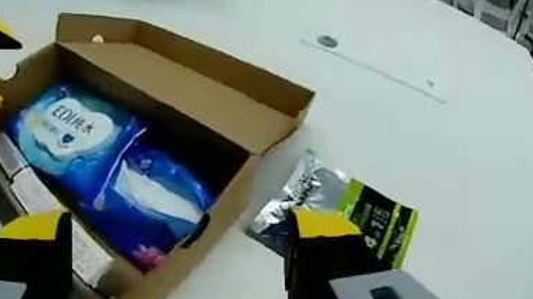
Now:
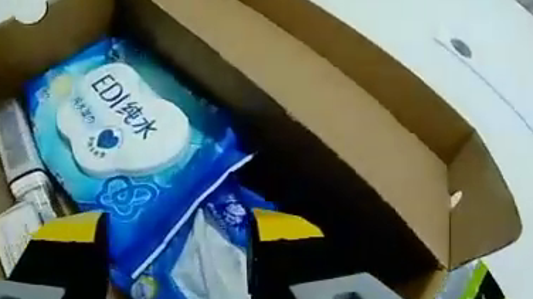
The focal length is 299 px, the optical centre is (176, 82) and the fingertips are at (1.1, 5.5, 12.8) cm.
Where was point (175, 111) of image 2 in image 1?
[103, 117]
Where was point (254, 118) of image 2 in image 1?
[152, 113]
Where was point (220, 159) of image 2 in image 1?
[130, 133]
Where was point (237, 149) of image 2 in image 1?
[139, 128]
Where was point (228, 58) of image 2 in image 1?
[132, 84]
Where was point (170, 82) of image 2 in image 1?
[99, 102]
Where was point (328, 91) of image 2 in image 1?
[199, 91]
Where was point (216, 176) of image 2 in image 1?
[129, 142]
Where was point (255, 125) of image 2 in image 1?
[154, 117]
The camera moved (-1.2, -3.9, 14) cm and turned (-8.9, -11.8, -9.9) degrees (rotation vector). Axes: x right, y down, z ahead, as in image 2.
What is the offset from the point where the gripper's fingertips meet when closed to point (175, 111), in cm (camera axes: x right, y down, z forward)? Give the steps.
In image 1: (103, 117)
Lens distortion: small
Without the rotation = (103, 117) rotated by (8.9, 11.8, 9.9) degrees = (165, 63)
Shift in y = 63 − 111 = -48 px
Pixels from centre = 63 − 82 = -19 px
Depth = (focal length × move down − pixels from centre × move ahead) / shift = (299 × (-3.9) − (-19) × 14) / (-48) = (-1166.1 − (-266)) / (-48) = -900.1 / (-48) = 18.8 cm
Right of the camera = (x − centre x) × depth / focal length = (175 − 176) × 18.8 / 299 = -0.1 cm
Down from the camera = (y − centre y) × depth / focal length = (111 − 82) × 18.8 / 299 = 1.8 cm
From the fingertips = (right, down, depth) − fingertips = (-0.1, 1.8, 18.8) − (1.1, 5.5, 12.8) = (-1.2, -3.7, 6.0) cm
Between the fingers? no
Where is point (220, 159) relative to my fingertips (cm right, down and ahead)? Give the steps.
In image 1: (130, 133)
Lens distortion: small
Without the rotation = (130, 133) rotated by (8.9, 11.8, 9.9) degrees = (188, 83)
Shift in y = 83 − 159 = -76 px
Pixels from centre = 83 − 82 = 1 px
Depth = (focal length × move down − pixels from centre × move ahead) / shift = (299 × (-3.9) − 1 × 14) / (-76) = (-1166.1 − 14) / (-76) = -1180.1 / (-76) = 15.5 cm
Right of the camera ≈ 2.4 cm
Down from the camera ≈ 4.1 cm
From the fingertips = (right, down, depth) − fingertips = (2.4, 4.1, 15.5) − (1.1, 5.5, 12.8) = (1.3, -1.4, 2.7) cm
Between the fingers? no
